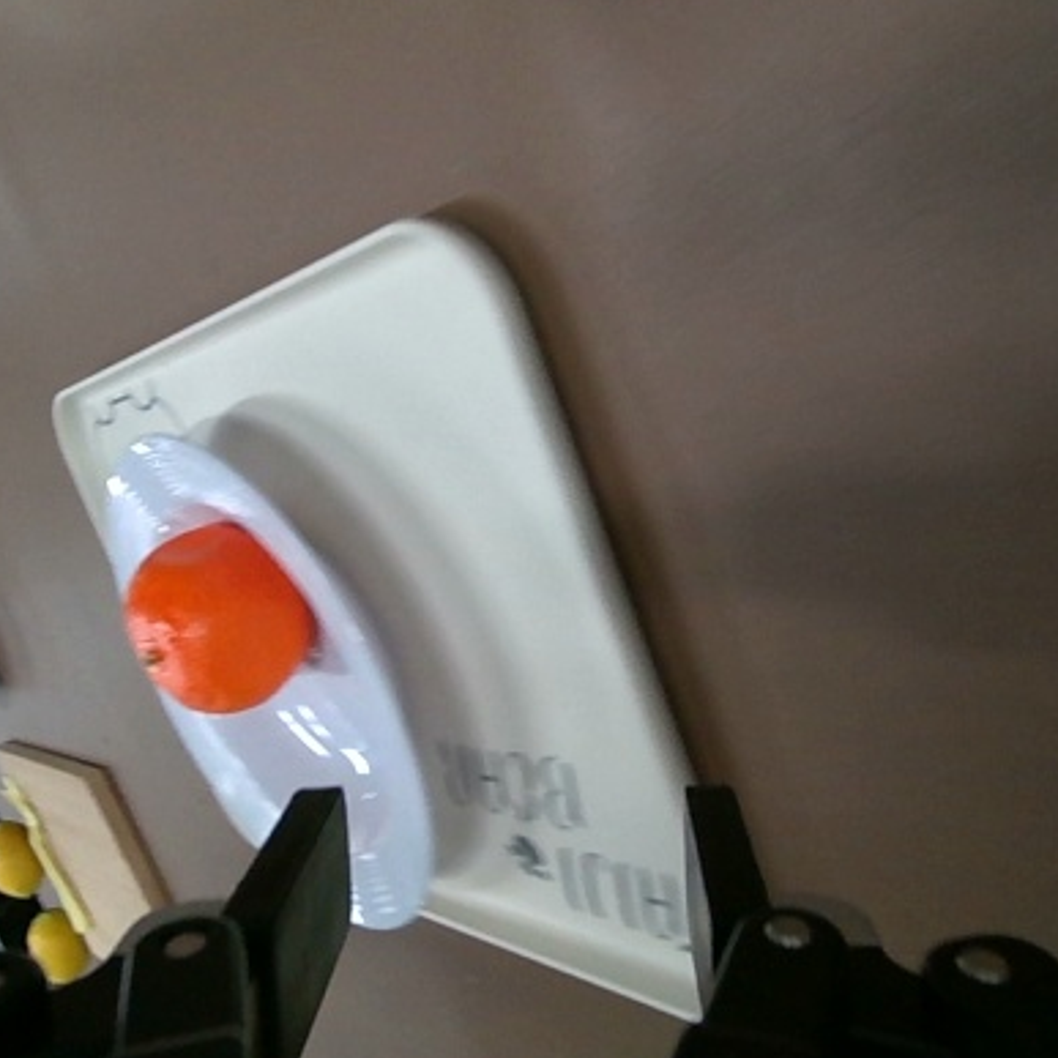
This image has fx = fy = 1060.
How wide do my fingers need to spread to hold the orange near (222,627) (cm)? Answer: 7.2
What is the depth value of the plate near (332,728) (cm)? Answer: 47.4
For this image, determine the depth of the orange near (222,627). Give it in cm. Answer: 40.4
